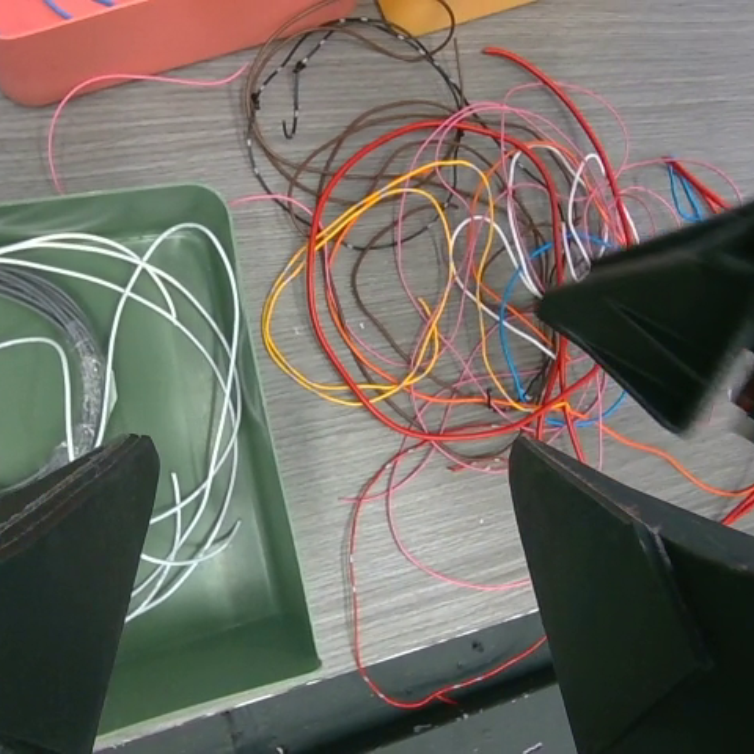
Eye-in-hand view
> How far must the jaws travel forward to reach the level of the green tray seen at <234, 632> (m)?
0.011 m
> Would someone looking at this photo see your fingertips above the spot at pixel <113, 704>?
yes
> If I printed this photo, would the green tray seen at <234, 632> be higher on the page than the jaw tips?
no
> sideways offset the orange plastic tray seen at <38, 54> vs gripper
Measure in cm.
left: 11.3 cm
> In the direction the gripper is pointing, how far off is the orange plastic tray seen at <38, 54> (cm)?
16.5 cm
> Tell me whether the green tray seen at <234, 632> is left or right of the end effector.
left
